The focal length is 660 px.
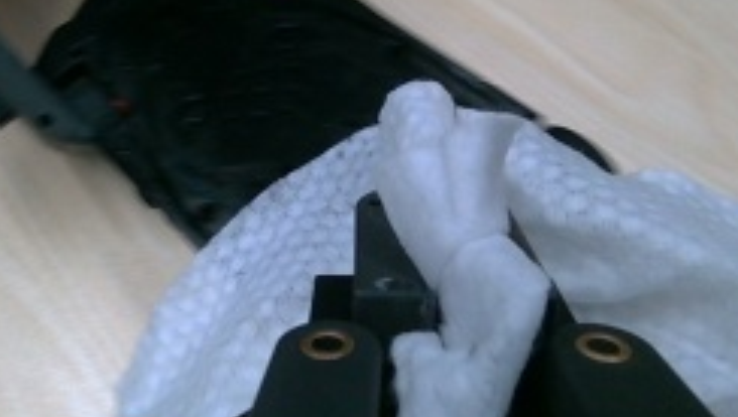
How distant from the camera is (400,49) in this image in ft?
0.480

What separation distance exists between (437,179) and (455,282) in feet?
0.046

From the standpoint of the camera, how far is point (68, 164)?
0.179 meters

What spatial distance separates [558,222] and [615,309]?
15 mm

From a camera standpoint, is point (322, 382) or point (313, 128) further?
point (313, 128)

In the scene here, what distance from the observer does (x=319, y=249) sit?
97mm

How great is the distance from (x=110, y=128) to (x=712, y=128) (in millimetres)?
148

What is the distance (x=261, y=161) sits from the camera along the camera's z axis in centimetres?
14.1

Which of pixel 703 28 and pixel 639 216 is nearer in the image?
pixel 639 216

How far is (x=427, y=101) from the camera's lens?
3.51 inches

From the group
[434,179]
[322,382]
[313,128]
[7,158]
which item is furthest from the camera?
[7,158]

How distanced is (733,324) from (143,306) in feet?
0.400

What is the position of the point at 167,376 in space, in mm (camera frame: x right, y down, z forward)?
(-30, 25, 97)

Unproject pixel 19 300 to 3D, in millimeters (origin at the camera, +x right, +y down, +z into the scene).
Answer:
(-85, 22, 158)

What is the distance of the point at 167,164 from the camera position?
0.144 meters

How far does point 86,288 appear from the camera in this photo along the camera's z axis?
15.9 centimetres

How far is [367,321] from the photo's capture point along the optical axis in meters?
0.078

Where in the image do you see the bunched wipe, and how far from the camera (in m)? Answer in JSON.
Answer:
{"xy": [470, 282], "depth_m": 0.075}
